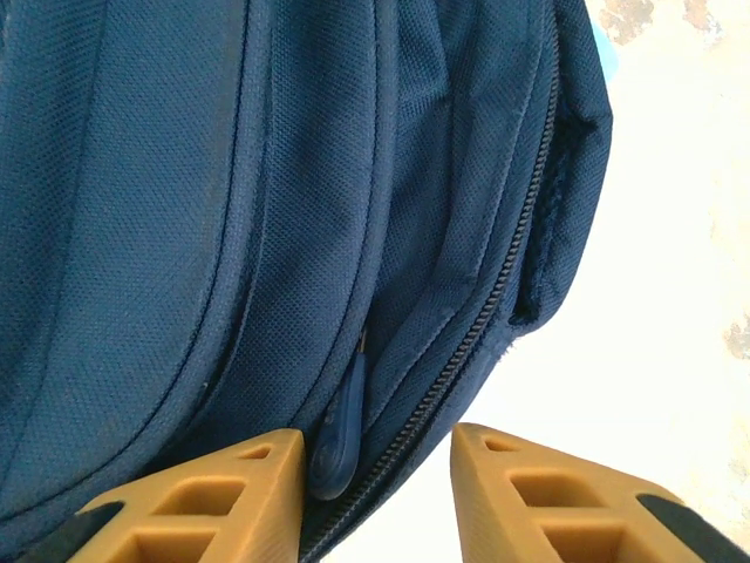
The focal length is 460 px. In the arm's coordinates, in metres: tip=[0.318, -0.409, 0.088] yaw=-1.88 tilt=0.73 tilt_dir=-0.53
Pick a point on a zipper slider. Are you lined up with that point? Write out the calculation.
Zipper slider: pixel (334, 460)
Going straight down, the gripper lands at: (374, 445)
Offset right in the image ≈ -0.009 m
Offset up in the image ≈ -0.002 m
Image right, in the arm's axes = (cos(yaw), sin(yaw)) = (cos(-1.88), sin(-1.88)) = (-0.304, -0.953)
Image up, in the arm's axes = (-sin(yaw), cos(yaw)) = (0.953, -0.304)
Move = offset right × image right + offset up × image up = -0.009 × (-0.304, -0.953) + (-0.002) × (0.953, -0.304) = (0.001, 0.009) m
Goal = tip + move = (0.318, -0.409) + (0.001, 0.009) = (0.319, -0.400) m
Length of the move = √(0.001² + 0.009²) = 0.009 m
Lined up (within 0.02 m)? 0.009 < 0.02, so yes
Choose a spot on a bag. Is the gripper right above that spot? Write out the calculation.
Bag: pixel (246, 187)
Going straight down, the gripper lands at: (374, 445)
Offset right in the image ≈ -0.028 m
Offset up in the image ≈ 0.047 m
Image right, in the arm's axes = (cos(yaw), sin(yaw)) = (cos(-1.88), sin(-1.88)) = (-0.304, -0.953)
Image up, in the arm's axes = (-sin(yaw), cos(yaw)) = (0.953, -0.304)
Move = offset right × image right + offset up × image up = -0.028 × (-0.304, -0.953) + 0.047 × (0.953, -0.304) = (0.053, 0.012) m
Goal = tip + move = (0.318, -0.409) + (0.053, 0.012) = (0.371, -0.397) m
Length of the move = √(0.053² + 0.012²) = 0.054 m
Lined up (within 0.02 m)? 0.054 ≥ 0.02, so no
